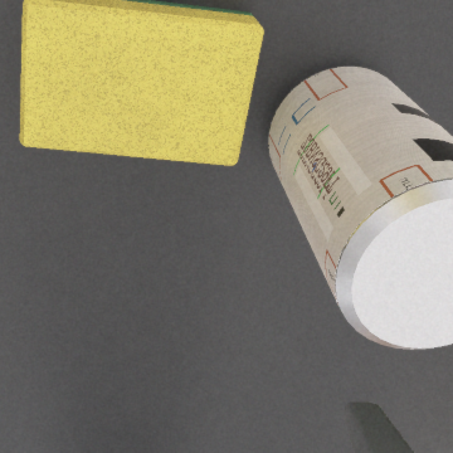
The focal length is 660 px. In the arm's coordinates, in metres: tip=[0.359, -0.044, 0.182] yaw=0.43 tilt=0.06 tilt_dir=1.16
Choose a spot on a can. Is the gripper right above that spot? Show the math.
Can: pixel (399, 212)
Going straight down, the gripper lands at: (142, 85)
Error right in the image ≈ 0.074 m
Error up in the image ≈ -0.011 m
Image right, in the arm's axes = (cos(yaw), sin(yaw)) = (cos(0.43), sin(0.43)) = (0.909, 0.417)
Image up, in the arm's axes = (-sin(yaw), cos(yaw)) = (-0.417, 0.909)
Move = error right * image right + error up * image up = 0.074 * (0.909, 0.417) + (-0.011) * (-0.417, 0.909) = (0.072, 0.021) m
Goal = tip + move = (0.359, -0.044) + (0.072, 0.021) = (0.431, -0.023) m
Length of the move = sqrt(0.072^2 + 0.021^2) = 0.075 m
Lined up (within 0.02 m)? 0.075 >= 0.02, so no
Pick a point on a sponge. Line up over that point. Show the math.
Sponge: pixel (137, 78)
Going straight down, the gripper lands at: (142, 85)
Error right in the image ≈ -0.002 m
Error up in the image ≈ 0.003 m
Image right, in the arm's axes = (cos(yaw), sin(yaw)) = (cos(0.43), sin(0.43)) = (0.909, 0.417)
Image up, in the arm's axes = (-sin(yaw), cos(yaw)) = (-0.417, 0.909)
Move = error right * image right + error up * image up = -0.002 * (0.909, 0.417) + 0.003 * (-0.417, 0.909) = (-0.003, 0.002) m
Goal = tip + move = (0.359, -0.044) + (-0.003, 0.002) = (0.356, -0.042) m
Length of the move = sqrt((-0.003)^2 + 0.002^2) = 0.004 m
Lined up already (within 0.02 m)? 0.004 < 0.02, so yes
